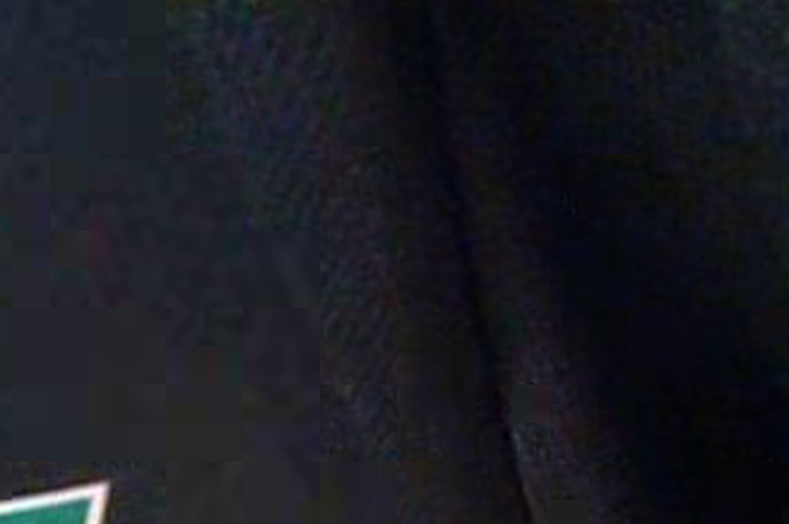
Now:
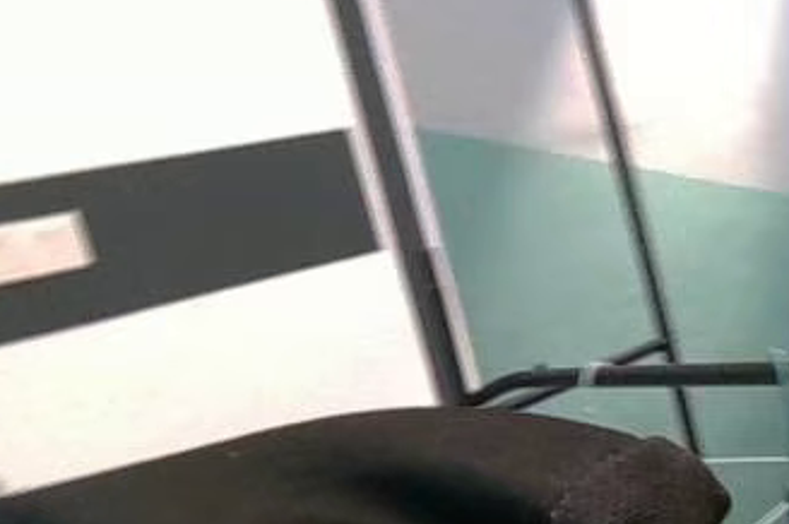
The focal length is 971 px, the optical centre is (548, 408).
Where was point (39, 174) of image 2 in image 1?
out of view
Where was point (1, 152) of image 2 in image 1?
out of view
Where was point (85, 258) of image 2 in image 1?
out of view
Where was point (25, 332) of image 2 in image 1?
out of view
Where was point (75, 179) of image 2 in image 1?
out of view
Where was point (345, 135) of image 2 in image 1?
out of view
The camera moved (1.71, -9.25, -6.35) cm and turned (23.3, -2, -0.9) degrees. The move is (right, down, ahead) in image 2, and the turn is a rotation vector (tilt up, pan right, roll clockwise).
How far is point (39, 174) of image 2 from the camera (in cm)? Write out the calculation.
Same point in image 1: out of view, so can't triangulate
Depth ≈ 130.0 cm
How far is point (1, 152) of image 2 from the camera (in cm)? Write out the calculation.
Same point in image 1: out of view, so can't triangulate
Depth ≈ 126.2 cm
